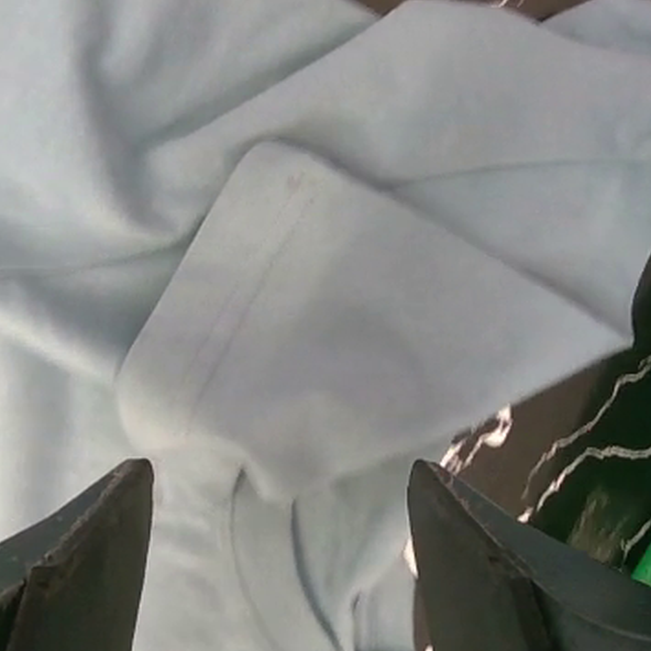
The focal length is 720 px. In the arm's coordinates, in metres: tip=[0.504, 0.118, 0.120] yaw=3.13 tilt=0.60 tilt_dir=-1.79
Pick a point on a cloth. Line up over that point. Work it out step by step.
Cloth: at (55, 204)
Where the gripper would land: (244, 375)
Offset right in the picture ≈ -0.054 m
Offset up in the picture ≈ 0.051 m
Picture right, in the arm's axes = (cos(yaw), sin(yaw)) = (cos(3.13), sin(3.13)) = (-1.000, 0.012)
Picture up, in the arm's axes = (-sin(yaw), cos(yaw)) = (-0.012, -1.000)
Move = offset right · picture right + offset up · picture up = -0.054 · (-1.000, 0.012) + 0.051 · (-0.012, -1.000) = (0.053, -0.052) m
Goal = tip + move = (0.504, 0.118) + (0.053, -0.052) = (0.557, 0.066) m
Length of the move = √(0.053² + (-0.052)²) = 0.074 m
Lined up to begin with (within 0.02 m)? 0.074 ≥ 0.02, so no
